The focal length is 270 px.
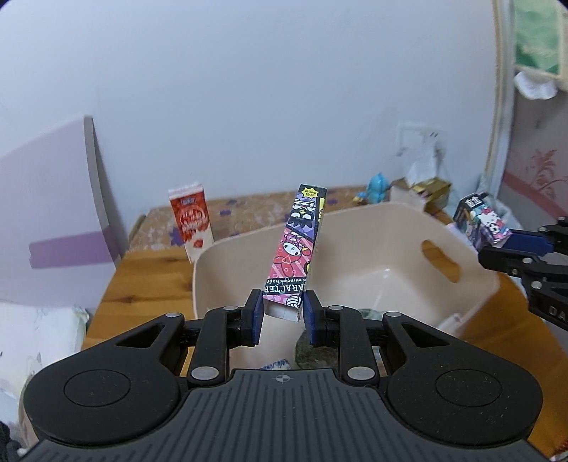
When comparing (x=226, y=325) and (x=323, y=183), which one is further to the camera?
(x=323, y=183)

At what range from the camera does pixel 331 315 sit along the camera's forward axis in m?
0.106

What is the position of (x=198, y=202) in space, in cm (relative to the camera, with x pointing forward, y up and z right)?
(40.5, 4.9, -13.6)

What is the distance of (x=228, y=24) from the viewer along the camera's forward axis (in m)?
0.440

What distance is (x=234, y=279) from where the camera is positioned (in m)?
0.326

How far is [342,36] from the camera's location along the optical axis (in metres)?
0.478

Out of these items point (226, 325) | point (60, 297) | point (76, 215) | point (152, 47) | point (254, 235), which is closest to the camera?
point (226, 325)

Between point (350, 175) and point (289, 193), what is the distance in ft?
0.564

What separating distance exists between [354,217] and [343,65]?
411mm

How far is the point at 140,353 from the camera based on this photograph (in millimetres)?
64

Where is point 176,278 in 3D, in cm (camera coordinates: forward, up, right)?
(42.1, -7.7, -18.2)

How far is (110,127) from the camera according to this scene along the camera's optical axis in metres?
0.519

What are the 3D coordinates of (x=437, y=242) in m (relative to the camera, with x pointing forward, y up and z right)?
(0.308, -0.012, 0.203)

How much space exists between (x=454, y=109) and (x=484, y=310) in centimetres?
58.6

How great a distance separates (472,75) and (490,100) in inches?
4.63

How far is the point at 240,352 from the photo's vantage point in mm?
298

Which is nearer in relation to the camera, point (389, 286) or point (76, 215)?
point (389, 286)

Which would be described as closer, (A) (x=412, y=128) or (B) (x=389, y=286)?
(B) (x=389, y=286)

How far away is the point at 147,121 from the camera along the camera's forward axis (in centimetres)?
53.2

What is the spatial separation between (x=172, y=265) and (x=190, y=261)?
0.038 metres

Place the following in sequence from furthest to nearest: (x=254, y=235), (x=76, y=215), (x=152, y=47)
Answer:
(x=76, y=215) > (x=152, y=47) > (x=254, y=235)

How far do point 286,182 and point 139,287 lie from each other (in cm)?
42.9

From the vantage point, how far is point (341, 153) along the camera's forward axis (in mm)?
641
